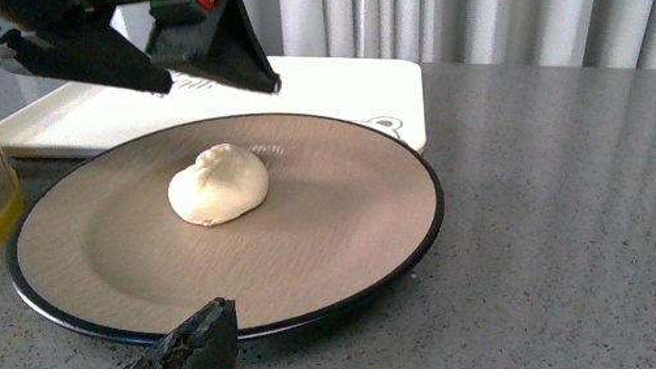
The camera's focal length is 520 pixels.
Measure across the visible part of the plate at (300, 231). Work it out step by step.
Real size ≈ 21.2 cm
Edges: (9, 270), (441, 188)
Size in pixels = √((441 - 9)² + (270 - 188)²) = 440 px
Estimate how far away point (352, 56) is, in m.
0.696
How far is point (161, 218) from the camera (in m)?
0.307
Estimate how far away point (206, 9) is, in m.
0.227
